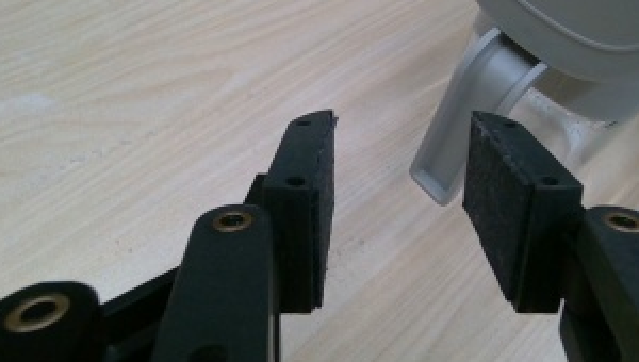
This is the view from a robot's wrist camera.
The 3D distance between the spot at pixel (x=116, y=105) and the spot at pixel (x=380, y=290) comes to 152 mm.
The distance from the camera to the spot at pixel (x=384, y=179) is 219 mm.
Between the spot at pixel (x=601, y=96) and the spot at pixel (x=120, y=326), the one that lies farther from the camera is the spot at pixel (x=601, y=96).
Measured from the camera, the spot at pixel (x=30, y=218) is 198 mm away.
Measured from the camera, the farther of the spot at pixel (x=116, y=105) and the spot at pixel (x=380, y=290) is the spot at pixel (x=116, y=105).
